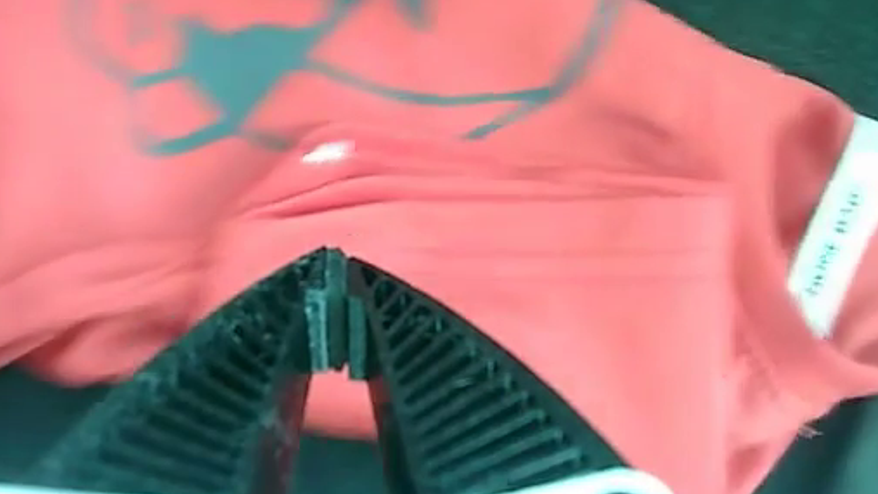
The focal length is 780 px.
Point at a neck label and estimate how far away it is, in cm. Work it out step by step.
Pixel: (849, 224)
Opposite edges: (813, 214), (870, 239)
Apparent span = √((870 - 813)² + (239 - 214)²) = 62 px
True span ≈ 1.4 cm
Distance from the camera = focal length × true span / apparent span = 780 × 1.4 / 62 = 17.6 cm
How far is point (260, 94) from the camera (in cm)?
18.6
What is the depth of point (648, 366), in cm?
17.4
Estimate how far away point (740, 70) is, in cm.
18.3
